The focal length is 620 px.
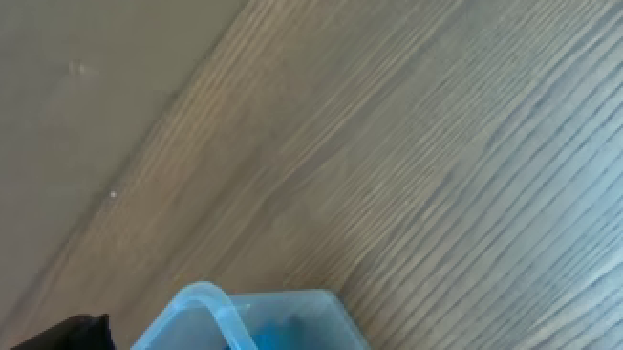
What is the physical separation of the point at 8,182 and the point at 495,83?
455 millimetres

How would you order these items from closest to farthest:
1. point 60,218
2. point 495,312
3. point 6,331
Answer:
point 495,312
point 60,218
point 6,331

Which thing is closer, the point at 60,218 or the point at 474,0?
the point at 474,0

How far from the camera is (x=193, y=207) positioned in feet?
2.017

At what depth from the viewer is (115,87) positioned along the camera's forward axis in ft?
1.939

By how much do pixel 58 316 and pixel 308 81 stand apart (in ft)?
1.355

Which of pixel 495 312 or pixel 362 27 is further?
pixel 362 27

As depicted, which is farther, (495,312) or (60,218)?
(60,218)

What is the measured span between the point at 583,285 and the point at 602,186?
67mm

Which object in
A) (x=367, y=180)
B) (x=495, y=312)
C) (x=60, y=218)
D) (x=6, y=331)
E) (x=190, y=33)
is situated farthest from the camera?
(x=6, y=331)

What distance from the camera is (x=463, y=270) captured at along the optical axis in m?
0.446

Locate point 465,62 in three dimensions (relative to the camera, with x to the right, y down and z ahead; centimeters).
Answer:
(11.5, -8.4, 44.7)

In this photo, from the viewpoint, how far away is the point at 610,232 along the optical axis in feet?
1.257

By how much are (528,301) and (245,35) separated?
1.125ft

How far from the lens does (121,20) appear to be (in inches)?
21.16

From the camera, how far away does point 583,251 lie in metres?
0.393

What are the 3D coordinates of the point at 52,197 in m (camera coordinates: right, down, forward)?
(-0.254, 0.021, 0.663)

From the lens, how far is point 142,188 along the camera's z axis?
0.661 m

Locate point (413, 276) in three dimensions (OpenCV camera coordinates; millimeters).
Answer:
(79, 76, 471)

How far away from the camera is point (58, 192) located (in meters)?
0.663

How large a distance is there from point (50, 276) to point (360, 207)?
420 millimetres

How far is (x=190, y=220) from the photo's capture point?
618 millimetres

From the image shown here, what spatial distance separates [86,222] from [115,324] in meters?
0.114
